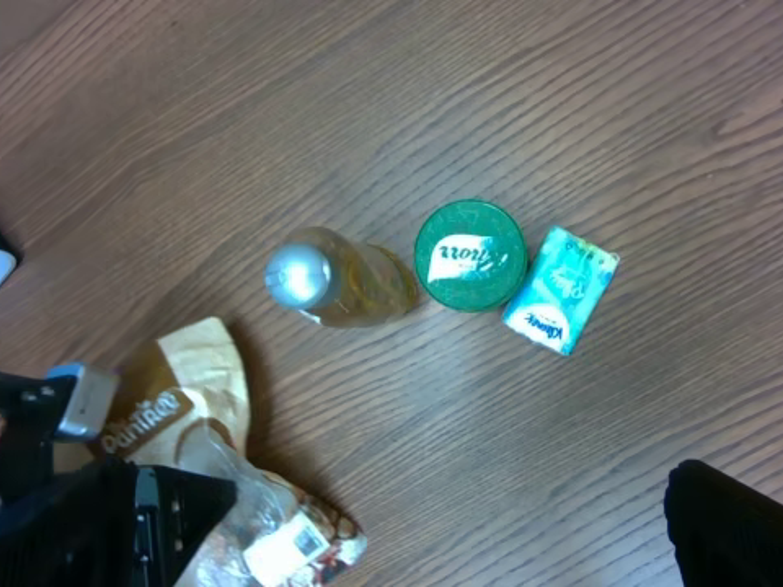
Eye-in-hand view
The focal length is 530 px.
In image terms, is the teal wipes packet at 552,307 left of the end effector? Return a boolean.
False
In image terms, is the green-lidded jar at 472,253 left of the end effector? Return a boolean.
False
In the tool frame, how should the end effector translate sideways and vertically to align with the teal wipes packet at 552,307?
Right by 90 millimetres and down by 84 millimetres.
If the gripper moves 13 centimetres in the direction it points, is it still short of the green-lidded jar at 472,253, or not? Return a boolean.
True
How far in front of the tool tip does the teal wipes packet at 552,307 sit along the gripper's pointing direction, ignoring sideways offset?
244 millimetres.
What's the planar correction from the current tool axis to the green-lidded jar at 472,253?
Right by 31 millimetres and down by 33 millimetres.
